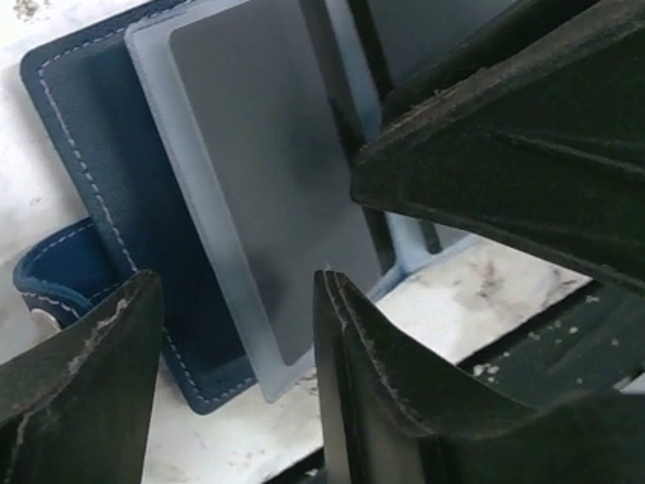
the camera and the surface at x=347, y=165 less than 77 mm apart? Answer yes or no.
No.
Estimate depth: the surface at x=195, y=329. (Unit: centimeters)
16.8 cm.
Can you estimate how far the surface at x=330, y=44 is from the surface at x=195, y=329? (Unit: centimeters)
8.1 cm.
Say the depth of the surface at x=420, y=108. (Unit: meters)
0.146 m.
